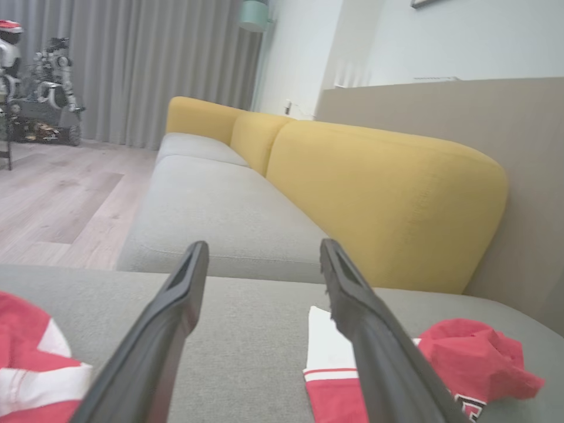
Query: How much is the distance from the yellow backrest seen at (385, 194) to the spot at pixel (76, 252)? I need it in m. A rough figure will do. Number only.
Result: 1.1
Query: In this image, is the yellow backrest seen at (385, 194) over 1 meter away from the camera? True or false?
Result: false
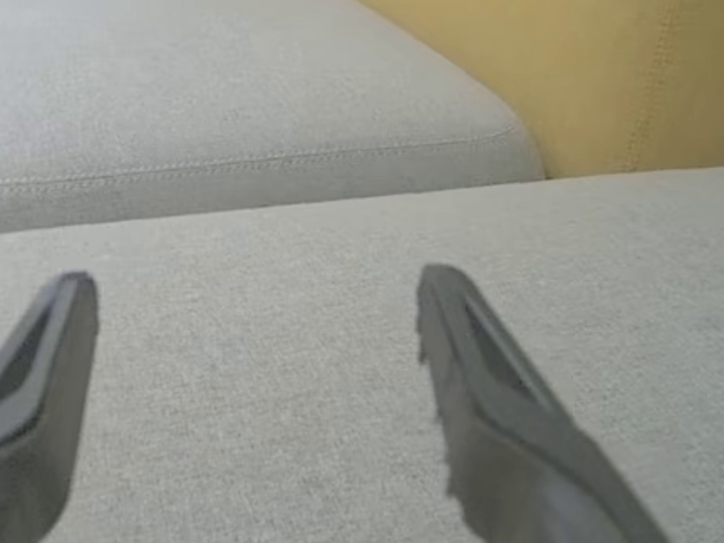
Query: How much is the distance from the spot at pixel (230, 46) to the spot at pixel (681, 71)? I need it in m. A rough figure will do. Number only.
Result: 0.4
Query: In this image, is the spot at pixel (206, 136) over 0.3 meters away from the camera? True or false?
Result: true
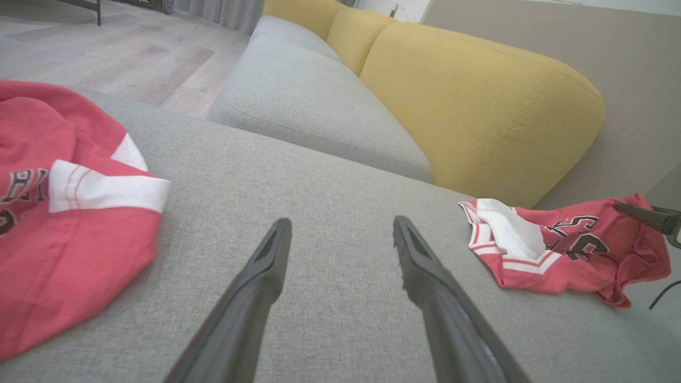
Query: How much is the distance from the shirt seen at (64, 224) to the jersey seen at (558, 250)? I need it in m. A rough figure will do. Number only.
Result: 0.5
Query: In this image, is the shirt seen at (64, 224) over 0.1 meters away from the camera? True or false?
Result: true
